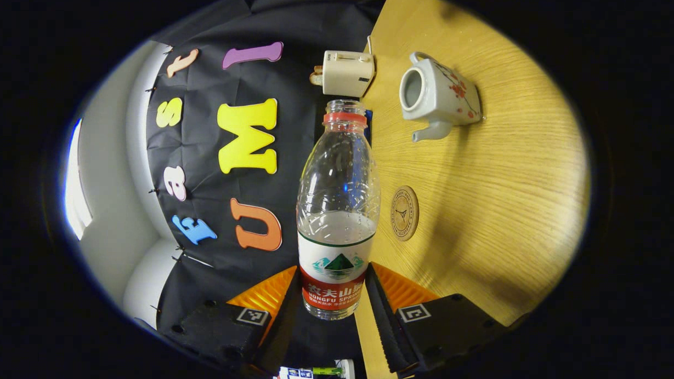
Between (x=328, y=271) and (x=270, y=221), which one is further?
(x=270, y=221)

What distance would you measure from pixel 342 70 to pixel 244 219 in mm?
789

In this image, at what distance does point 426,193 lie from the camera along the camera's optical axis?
211 mm

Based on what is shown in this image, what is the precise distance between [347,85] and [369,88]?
7.9 cm

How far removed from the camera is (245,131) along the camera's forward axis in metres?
0.611

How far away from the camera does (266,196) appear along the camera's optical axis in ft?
2.271

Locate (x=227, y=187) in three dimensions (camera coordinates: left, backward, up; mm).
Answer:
(508, -699, 14)

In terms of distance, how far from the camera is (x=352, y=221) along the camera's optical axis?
0.100 m

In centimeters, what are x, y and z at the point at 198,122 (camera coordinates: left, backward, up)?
(66.8, -58.8, 37.5)

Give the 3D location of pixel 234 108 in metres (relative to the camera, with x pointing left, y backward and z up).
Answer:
(0.437, -0.582, 0.399)

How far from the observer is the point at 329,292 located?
0.107m

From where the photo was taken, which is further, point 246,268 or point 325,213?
point 246,268

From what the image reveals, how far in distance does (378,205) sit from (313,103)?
0.624m

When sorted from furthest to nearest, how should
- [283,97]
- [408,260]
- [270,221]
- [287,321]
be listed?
[270,221] > [283,97] > [408,260] > [287,321]

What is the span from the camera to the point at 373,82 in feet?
1.399

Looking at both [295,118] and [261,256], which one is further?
[261,256]

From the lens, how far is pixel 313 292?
0.112m

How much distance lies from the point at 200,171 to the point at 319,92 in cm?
68.9

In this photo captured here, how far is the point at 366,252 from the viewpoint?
0.110 meters

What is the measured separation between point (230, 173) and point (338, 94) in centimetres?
57.9

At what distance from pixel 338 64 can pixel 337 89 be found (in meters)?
0.117

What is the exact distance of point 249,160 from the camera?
25.42 inches

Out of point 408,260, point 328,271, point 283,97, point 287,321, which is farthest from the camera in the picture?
point 283,97
